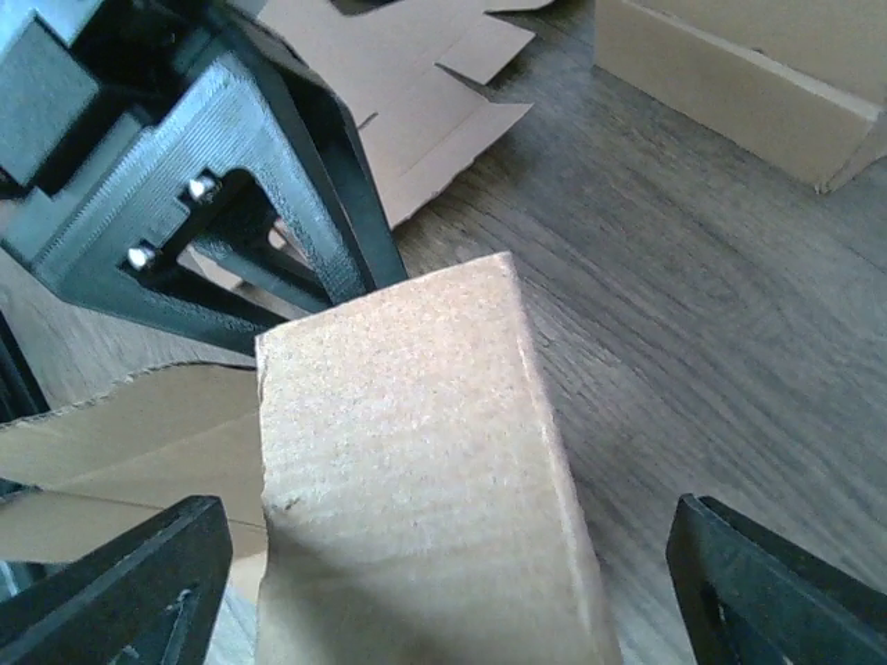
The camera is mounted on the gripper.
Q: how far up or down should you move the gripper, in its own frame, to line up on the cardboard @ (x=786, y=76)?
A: up 74 millimetres
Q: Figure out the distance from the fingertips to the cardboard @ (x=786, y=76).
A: 318 millimetres
